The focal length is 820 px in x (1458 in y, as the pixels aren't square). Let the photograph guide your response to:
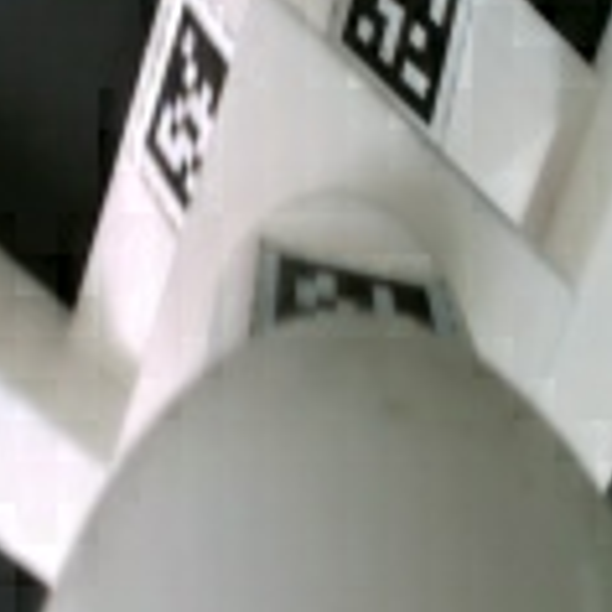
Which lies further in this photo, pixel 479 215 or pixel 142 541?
pixel 479 215

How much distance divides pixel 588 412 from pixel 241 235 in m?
0.082

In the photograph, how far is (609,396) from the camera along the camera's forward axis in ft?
0.543

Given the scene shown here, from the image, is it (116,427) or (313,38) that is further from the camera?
(116,427)

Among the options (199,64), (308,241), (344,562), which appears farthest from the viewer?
(199,64)

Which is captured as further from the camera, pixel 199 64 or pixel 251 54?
pixel 199 64

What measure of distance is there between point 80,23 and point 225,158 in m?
0.072

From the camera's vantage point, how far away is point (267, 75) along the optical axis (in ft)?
0.393

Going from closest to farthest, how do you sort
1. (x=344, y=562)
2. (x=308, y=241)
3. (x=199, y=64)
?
(x=344, y=562) → (x=308, y=241) → (x=199, y=64)

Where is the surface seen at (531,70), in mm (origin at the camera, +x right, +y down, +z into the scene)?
(47, -27, 169)

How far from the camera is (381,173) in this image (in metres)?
0.123

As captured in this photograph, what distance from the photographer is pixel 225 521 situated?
0.195ft

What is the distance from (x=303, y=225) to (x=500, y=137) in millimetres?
65

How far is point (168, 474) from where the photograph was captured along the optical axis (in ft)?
0.207

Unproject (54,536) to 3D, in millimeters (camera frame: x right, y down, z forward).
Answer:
(-53, 27, 173)

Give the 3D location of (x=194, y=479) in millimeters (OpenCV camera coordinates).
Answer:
(-8, 7, 62)

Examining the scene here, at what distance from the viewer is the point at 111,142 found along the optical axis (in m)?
0.186

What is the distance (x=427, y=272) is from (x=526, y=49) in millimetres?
67

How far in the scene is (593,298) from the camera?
0.161m

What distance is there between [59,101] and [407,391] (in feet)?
0.457

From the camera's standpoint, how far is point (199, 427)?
0.064m

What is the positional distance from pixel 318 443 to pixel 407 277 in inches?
2.15

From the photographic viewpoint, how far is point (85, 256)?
0.191 m
